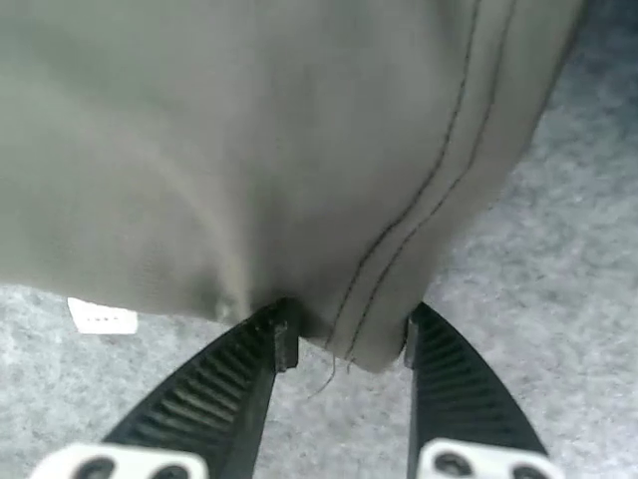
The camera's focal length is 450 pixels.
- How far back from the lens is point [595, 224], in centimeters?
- ~11.1 centimeters
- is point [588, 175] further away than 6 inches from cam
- no
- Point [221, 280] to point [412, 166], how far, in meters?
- ~0.059 meters
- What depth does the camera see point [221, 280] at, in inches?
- ~4.8 inches
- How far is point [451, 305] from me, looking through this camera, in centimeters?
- ~12.3 centimeters
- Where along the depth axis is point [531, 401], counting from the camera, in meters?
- ~0.137 meters
